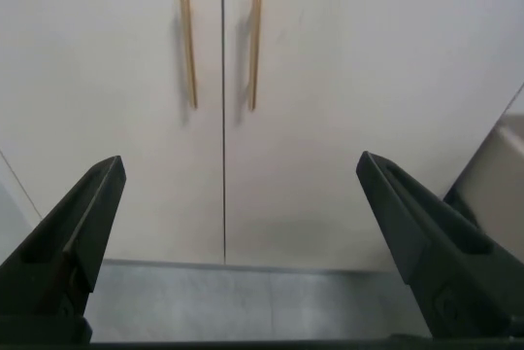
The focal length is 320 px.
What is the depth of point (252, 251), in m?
0.659
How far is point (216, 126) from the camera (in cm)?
45.1
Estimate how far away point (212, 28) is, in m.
0.359
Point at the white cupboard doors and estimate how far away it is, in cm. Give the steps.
Position in the image: (317, 117)
Endpoints: (226, 135), (486, 135)
Span in pixels = 486 - 226 = 260 px
True span ≈ 36.7 cm
Depth = focal length · true span / span in pixels = 320 · 36.7 / 260 = 45.2 cm
